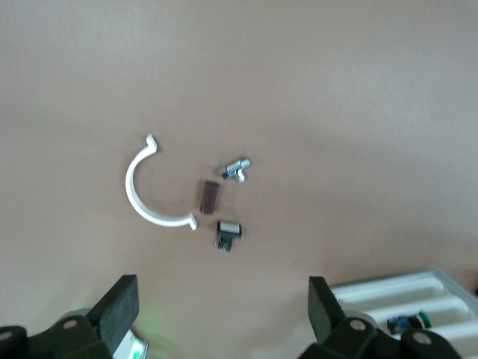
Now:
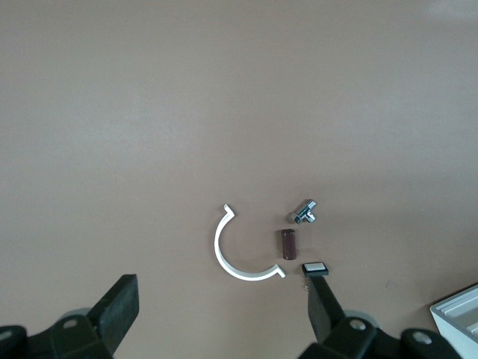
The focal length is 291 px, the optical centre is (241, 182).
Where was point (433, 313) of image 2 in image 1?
hidden
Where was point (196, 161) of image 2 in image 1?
[126, 74]
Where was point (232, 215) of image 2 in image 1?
[154, 150]
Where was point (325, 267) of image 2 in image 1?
[240, 229]
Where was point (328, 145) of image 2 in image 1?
[284, 104]
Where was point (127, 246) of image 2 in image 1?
[21, 150]
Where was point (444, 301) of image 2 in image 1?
[342, 288]
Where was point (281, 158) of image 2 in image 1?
[227, 102]
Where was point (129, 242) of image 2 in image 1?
[25, 146]
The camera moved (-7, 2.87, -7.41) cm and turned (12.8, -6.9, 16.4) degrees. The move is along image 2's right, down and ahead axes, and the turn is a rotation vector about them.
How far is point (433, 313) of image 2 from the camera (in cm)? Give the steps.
Same point in image 1: hidden, so can't triangulate
Depth ~ 63.7 cm
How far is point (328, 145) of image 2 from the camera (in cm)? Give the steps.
Same point in image 1: (284, 104)
Lens distortion: small
Without the rotation = (284, 104) rotated by (-12.8, 6.9, -16.4) degrees = (303, 155)
Parallax in x = 303 - 328 = -25 px
Pixels from centre = 303 - 241 = 62 px
Depth = (focal length * move right - pixels from centre * move ahead) / parallax = (291 * (-7) - 62 * (-7.41)) / (-25) = (-2037 - (-459.42)) / (-25) = -1577.58 / (-25) = 63.1 cm
